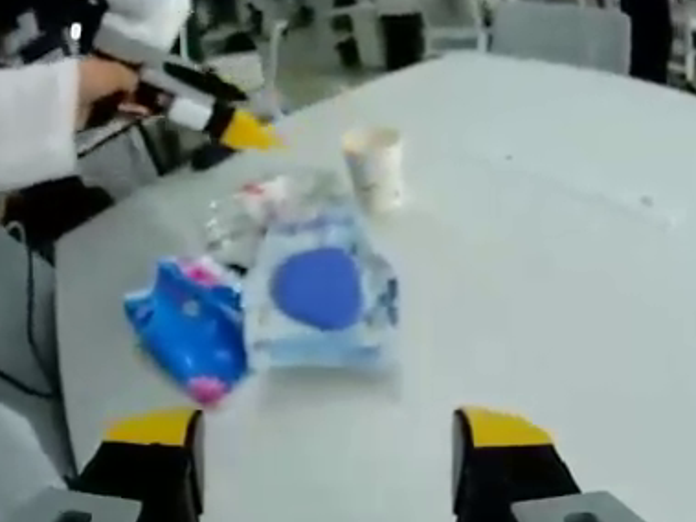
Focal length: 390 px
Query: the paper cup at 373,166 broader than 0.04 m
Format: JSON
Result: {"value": true}
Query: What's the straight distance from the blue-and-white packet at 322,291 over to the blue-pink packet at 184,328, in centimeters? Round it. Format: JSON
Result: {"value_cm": 12}
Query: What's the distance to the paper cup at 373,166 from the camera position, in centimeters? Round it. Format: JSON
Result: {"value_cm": 39}
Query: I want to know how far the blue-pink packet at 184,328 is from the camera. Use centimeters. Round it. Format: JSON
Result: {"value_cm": 30}
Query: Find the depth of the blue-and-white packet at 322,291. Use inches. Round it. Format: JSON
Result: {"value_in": 13}
